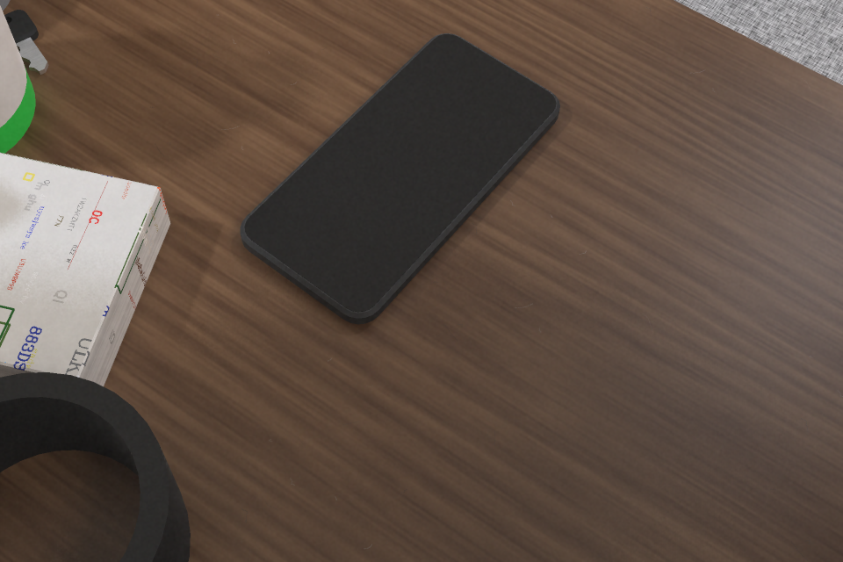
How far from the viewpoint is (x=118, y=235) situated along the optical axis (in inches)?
16.81

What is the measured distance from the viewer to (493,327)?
1.460ft

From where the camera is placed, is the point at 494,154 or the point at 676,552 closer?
the point at 676,552

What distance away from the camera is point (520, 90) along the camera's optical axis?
49.5 centimetres

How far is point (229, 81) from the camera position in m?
0.502

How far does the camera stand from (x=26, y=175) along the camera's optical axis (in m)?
0.439

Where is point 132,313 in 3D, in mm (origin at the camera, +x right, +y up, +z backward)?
(-114, -13, -439)

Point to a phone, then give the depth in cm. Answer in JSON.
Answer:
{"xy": [399, 177], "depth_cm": 46.9}

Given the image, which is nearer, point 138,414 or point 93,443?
point 138,414

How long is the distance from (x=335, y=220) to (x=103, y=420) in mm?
132

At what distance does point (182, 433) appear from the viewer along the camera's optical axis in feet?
1.371

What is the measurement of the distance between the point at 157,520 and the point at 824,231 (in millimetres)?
298

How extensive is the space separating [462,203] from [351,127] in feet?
0.198

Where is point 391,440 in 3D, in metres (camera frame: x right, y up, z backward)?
(-0.011, -0.060, -0.420)

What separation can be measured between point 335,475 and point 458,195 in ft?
0.424

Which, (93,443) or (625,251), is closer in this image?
(93,443)

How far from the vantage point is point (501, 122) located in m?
0.486

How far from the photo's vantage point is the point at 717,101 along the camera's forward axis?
0.507 meters
